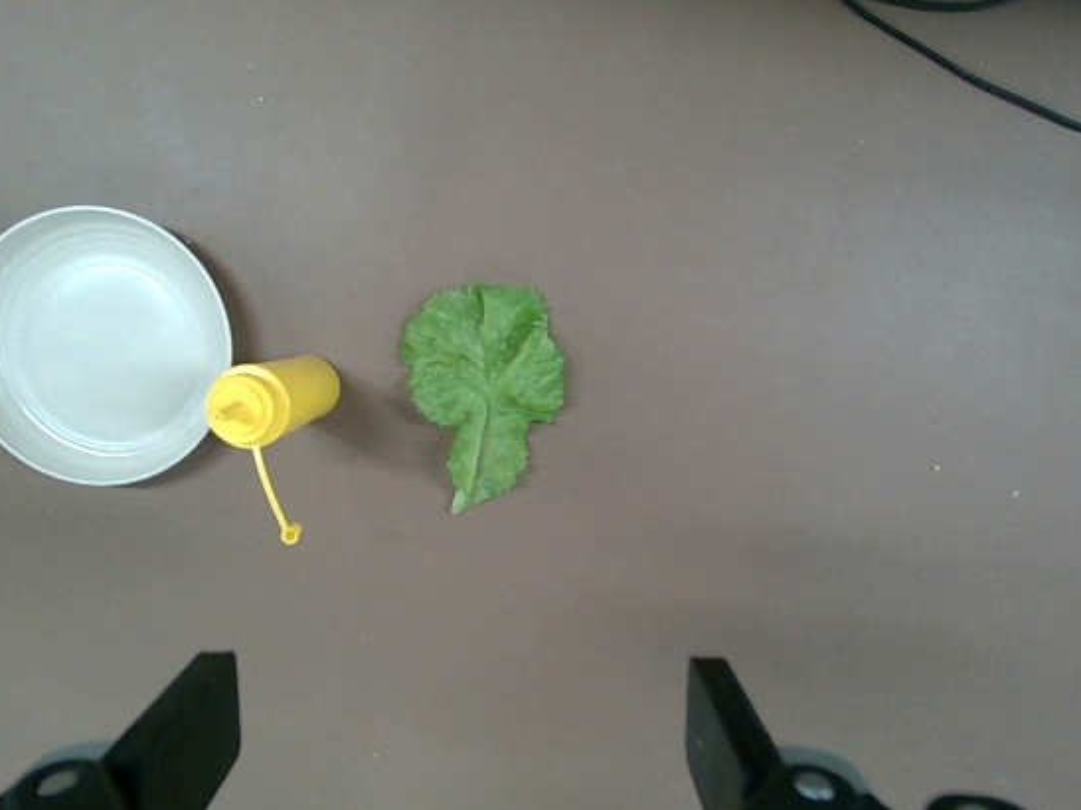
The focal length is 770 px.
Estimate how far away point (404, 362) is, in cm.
56.4
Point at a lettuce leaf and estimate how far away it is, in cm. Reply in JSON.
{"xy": [483, 358], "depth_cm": 55.5}
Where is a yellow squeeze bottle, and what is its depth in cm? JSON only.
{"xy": [259, 402], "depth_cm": 42.2}
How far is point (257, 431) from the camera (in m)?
0.422
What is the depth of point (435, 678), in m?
0.595
